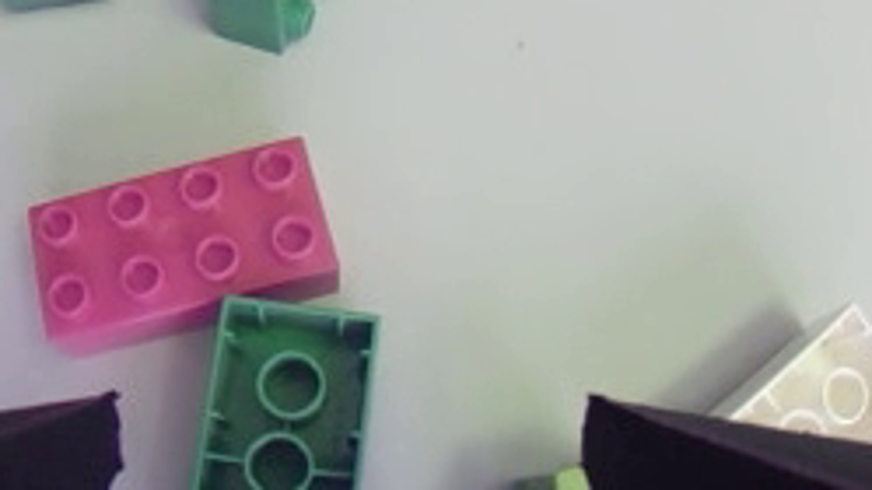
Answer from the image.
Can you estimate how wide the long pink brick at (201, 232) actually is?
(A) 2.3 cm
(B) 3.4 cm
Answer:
(B)
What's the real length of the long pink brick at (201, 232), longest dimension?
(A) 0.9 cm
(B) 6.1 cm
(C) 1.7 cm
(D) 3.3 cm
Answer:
(B)
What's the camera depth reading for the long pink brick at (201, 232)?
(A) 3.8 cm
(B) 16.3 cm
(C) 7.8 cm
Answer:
(B)
